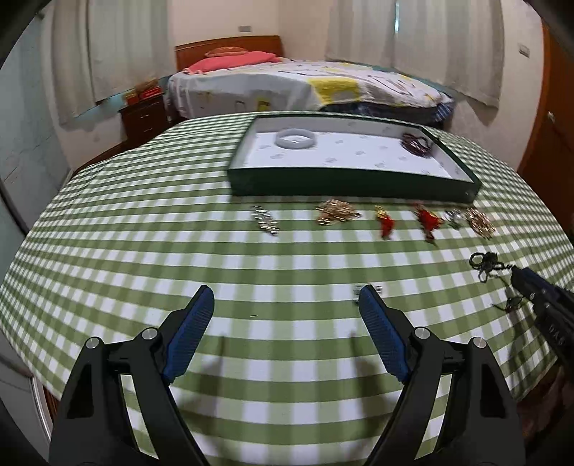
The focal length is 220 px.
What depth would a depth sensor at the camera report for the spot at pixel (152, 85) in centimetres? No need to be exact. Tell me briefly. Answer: Roughly 148 cm.
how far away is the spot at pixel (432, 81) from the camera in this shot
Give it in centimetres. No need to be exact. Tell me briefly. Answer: Around 112 cm.
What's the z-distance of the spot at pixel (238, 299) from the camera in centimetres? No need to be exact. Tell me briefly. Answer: About 16 cm from the camera.
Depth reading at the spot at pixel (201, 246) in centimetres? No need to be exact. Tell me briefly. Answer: Estimated at 19 cm.
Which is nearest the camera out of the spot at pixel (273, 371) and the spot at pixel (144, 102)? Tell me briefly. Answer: Closer: the spot at pixel (273, 371)
